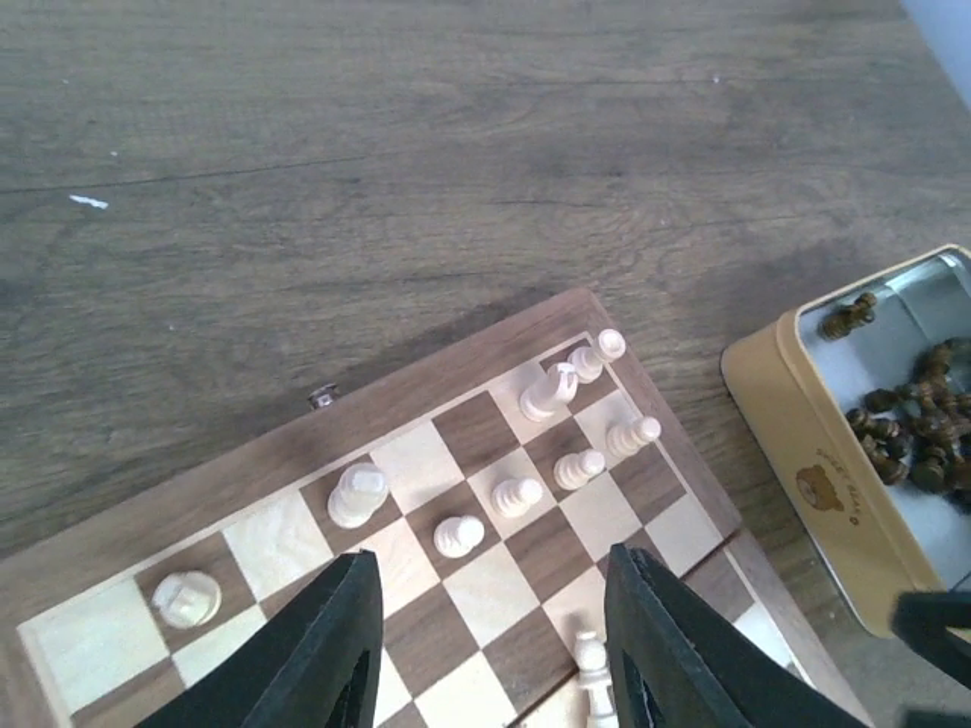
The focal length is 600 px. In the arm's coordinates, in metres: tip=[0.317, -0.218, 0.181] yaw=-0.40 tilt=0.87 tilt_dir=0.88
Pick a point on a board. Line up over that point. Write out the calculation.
Board: pixel (480, 625)
Where the gripper would land: (364, 604)
Offset right in the image: about 0.043 m
Offset up in the image: about -0.008 m
Image right, in the arm's axes = (cos(yaw), sin(yaw)) = (cos(-0.40), sin(-0.40)) = (0.921, -0.389)
Image up, in the arm's axes = (-sin(yaw), cos(yaw)) = (0.389, 0.921)
Move = offset right * image right + offset up * image up = 0.043 * (0.921, -0.389) + (-0.008) * (0.389, 0.921) = (0.036, -0.024) m
Target = tip + move = (0.317, -0.218) + (0.036, -0.024) = (0.353, -0.242) m
Length of the move = sqrt(0.036^2 + (-0.024)^2) = 0.043 m
Already lined up (within 0.02 m)? 0.043 >= 0.02, so no
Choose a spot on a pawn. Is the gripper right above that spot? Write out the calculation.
Pawn: pixel (574, 469)
Where the gripper would land: (364, 604)
Offset right in the image: about 0.081 m
Offset up in the image: about 0.054 m
Image right, in the arm's axes = (cos(yaw), sin(yaw)) = (cos(-0.40), sin(-0.40)) = (0.921, -0.389)
Image up, in the arm's axes = (-sin(yaw), cos(yaw)) = (0.389, 0.921)
Move = offset right * image right + offset up * image up = 0.081 * (0.921, -0.389) + 0.054 * (0.389, 0.921) = (0.096, 0.018) m
Target = tip + move = (0.317, -0.218) + (0.096, 0.018) = (0.413, -0.200) m
Length of the move = sqrt(0.096^2 + 0.018^2) = 0.098 m
Lined up (within 0.02 m)? 0.098 >= 0.02, so no
